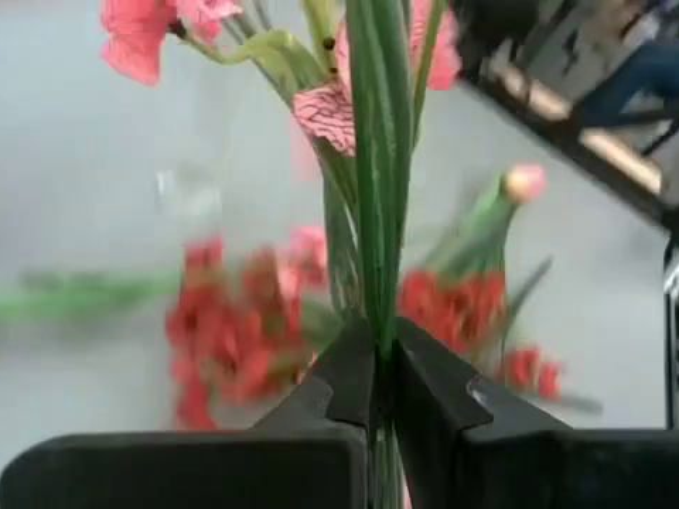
Between the surface at (225, 173) and the surface at (392, 51), how far is it? Tell me briefly.
Answer:
From the surface at (392, 51) to the surface at (225, 173) it is 32.8 cm.
the depth at the surface at (259, 316)? Tell me briefly.
Answer:
Looking through the camera, the surface at (259, 316) is about 29.0 cm away.
Give me the depth of the surface at (252, 283). Tell me briefly.
Answer:
The surface at (252, 283) sits 31.2 cm from the camera.
